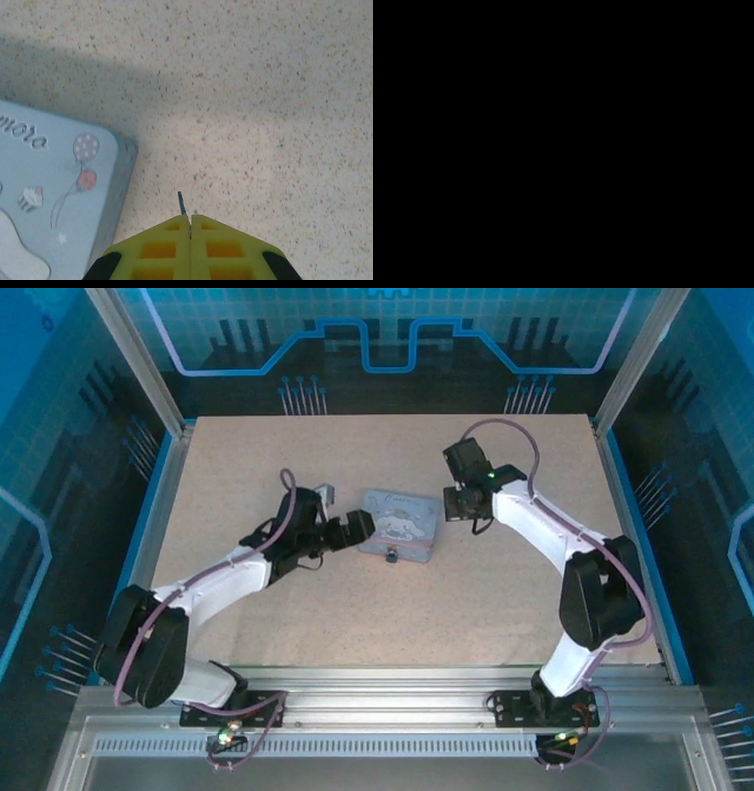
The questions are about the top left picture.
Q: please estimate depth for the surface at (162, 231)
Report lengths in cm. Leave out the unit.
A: 7.7
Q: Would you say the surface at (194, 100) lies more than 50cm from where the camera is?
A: No
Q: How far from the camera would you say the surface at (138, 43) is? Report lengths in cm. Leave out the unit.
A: 21.8
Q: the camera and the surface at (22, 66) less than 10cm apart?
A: No
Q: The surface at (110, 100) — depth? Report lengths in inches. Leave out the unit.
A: 8.4
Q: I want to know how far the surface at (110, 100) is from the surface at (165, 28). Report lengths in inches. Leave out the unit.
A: 3.4
